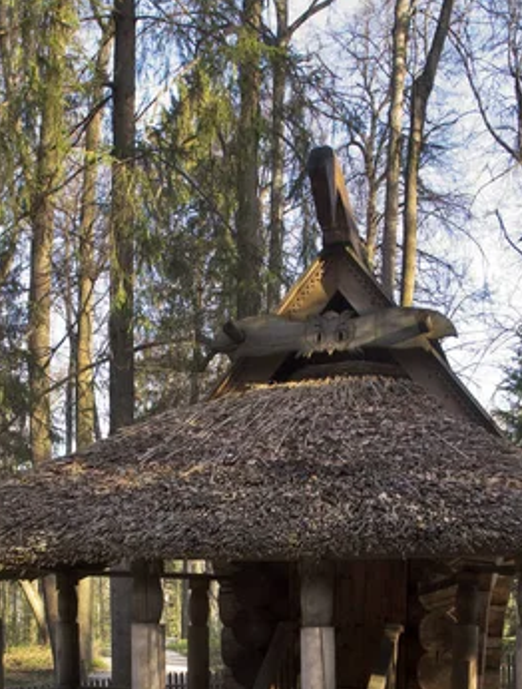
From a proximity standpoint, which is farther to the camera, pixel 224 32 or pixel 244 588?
pixel 224 32

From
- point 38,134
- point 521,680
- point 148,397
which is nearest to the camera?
point 521,680

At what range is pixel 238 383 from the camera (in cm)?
1204

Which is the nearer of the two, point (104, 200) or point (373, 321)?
point (373, 321)

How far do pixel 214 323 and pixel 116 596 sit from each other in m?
4.63

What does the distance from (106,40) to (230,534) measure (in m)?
11.6

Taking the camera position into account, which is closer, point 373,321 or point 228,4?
point 373,321

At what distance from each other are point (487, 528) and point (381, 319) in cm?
384

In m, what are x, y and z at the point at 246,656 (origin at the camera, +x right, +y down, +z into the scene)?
(-0.17, 3.58, 12.76)

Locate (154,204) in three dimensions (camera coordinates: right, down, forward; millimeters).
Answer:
(-1444, -1890, 15511)

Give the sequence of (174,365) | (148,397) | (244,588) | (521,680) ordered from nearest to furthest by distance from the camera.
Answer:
(521,680) → (244,588) → (174,365) → (148,397)

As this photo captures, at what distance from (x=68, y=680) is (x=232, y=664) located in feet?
6.10

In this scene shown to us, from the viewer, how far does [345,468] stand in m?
8.97

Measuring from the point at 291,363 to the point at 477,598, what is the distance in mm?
3173

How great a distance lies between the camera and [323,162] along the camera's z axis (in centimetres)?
1154

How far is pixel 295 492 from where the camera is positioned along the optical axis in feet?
28.4

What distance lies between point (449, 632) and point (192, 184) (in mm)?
7088

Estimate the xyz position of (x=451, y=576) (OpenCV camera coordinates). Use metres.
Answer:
(2.10, 2.56, 12.34)

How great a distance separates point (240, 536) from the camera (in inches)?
327

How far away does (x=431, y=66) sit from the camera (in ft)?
72.6

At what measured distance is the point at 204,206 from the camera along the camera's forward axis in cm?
1662

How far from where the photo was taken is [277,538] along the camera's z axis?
817 cm

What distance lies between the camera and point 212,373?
2091 centimetres
